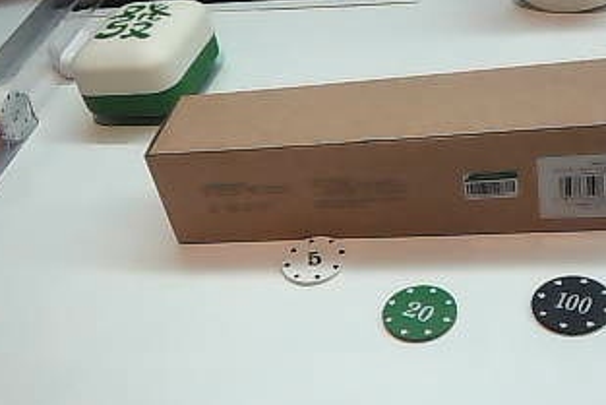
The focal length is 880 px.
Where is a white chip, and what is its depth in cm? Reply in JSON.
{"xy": [310, 262], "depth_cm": 50.6}
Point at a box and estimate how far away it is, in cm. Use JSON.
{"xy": [581, 146], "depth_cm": 44.3}
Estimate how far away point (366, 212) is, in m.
0.499
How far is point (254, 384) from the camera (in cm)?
44.7
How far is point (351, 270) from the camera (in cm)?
49.5
